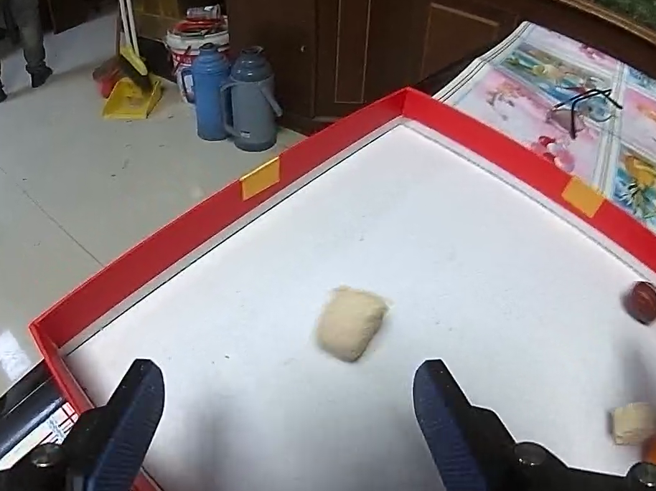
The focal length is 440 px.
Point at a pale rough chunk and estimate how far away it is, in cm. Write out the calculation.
Pixel: (347, 326)
Edges: (331, 354), (366, 292)
Apparent size = sqrt((366 - 331)^2 + (354 - 292)^2) = 71 px
Actual size ≈ 2.8 cm
Depth = focal length * actual size / apparent size = 440 * 2.8 / 71 = 17.4 cm
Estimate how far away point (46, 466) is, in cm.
6.8
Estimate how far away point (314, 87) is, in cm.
146.8
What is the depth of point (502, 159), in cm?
25.3
